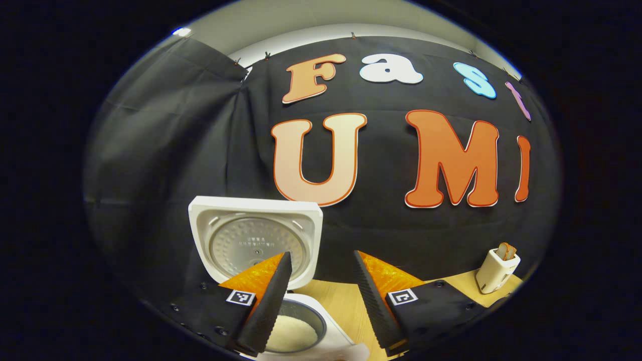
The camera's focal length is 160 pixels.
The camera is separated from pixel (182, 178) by 44.2 centimeters.
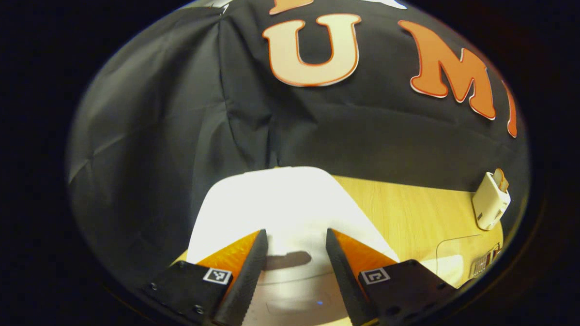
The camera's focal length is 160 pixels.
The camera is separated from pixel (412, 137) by 19.7 centimeters.
